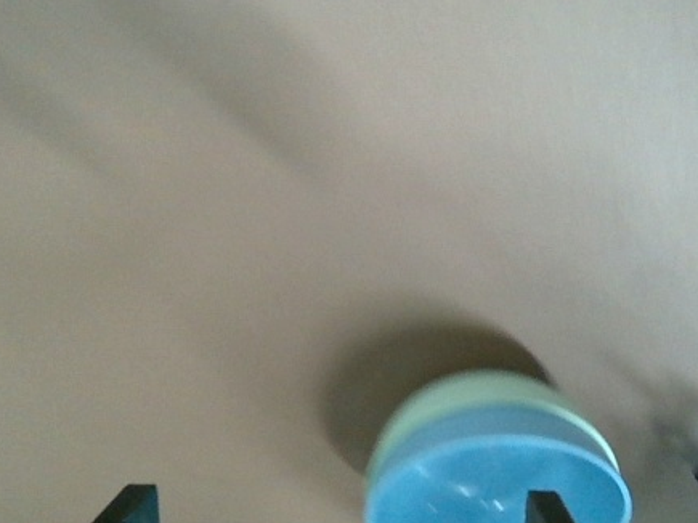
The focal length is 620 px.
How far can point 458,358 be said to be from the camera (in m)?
0.34

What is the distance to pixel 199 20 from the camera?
0.27 metres

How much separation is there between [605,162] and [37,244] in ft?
0.93

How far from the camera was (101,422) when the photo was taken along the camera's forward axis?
377 mm

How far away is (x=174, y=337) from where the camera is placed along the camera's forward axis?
1.135 ft

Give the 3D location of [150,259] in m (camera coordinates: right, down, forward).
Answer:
(-0.102, -0.001, 0.325)

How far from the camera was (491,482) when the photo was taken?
0.36 meters

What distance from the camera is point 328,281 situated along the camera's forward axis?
1.065 feet

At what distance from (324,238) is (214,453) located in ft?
0.54

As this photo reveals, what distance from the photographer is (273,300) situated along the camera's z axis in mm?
332

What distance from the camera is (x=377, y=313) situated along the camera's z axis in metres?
0.33

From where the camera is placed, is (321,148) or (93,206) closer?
(321,148)

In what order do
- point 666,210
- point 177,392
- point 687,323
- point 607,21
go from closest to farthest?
point 607,21 → point 666,210 → point 687,323 → point 177,392

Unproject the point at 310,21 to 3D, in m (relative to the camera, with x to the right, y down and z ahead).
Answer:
(-0.016, -0.101, 0.269)

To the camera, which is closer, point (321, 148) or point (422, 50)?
point (422, 50)

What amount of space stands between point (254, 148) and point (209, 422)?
0.567ft

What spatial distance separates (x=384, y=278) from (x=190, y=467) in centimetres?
18.2

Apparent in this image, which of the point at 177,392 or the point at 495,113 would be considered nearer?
the point at 495,113

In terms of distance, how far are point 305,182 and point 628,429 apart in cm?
23.8

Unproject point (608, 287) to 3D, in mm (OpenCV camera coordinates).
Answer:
(135, 14, 316)

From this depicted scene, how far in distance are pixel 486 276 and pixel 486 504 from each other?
0.14 metres

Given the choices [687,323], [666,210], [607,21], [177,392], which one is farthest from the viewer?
[177,392]

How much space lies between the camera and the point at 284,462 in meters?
0.39
